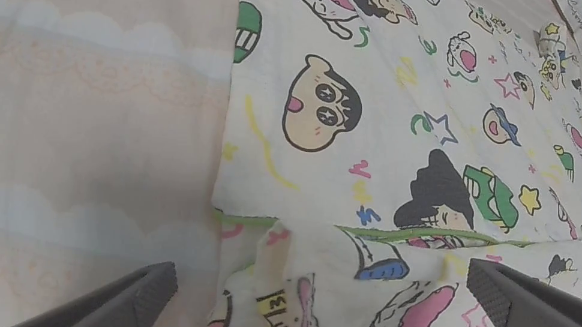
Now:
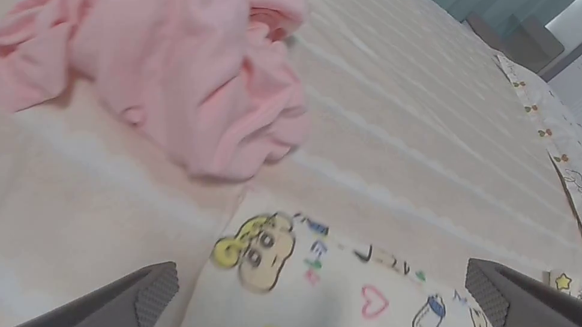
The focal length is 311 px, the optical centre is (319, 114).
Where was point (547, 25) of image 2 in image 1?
out of view
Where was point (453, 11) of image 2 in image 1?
out of view
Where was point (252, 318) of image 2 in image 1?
out of view
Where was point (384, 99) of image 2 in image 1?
out of view
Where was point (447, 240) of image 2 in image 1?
out of view
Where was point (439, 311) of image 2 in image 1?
out of view
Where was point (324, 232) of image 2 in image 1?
out of view
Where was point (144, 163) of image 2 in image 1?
out of view
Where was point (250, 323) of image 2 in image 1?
out of view
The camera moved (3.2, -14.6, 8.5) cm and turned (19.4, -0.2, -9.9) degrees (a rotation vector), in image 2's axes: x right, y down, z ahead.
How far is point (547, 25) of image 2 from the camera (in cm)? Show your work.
In image 1: out of view, so can't triangulate
Depth by eye ≈ 139.0 cm
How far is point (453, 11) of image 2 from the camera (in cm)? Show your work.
In image 1: out of view, so can't triangulate
Depth by eye ≈ 145.1 cm
